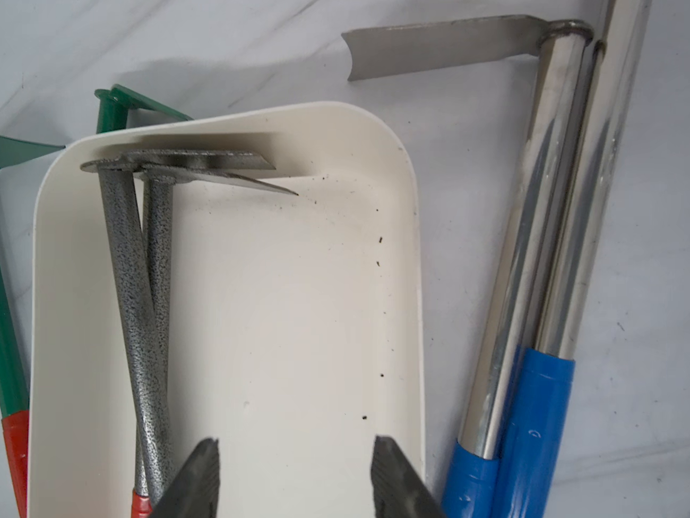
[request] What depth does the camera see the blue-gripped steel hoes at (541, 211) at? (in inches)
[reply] 8.9
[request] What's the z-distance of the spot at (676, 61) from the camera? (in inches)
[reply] 9.5
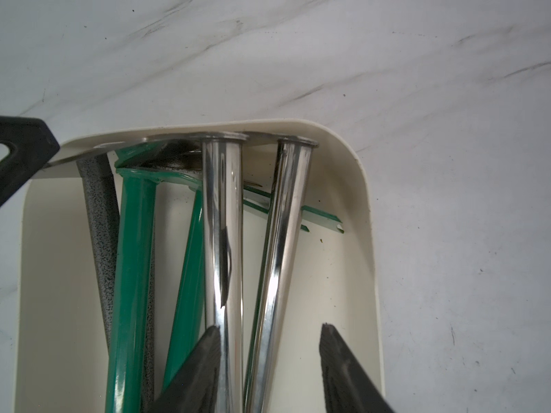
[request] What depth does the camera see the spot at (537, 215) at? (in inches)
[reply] 8.3
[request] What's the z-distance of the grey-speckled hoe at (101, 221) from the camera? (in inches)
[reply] 7.3
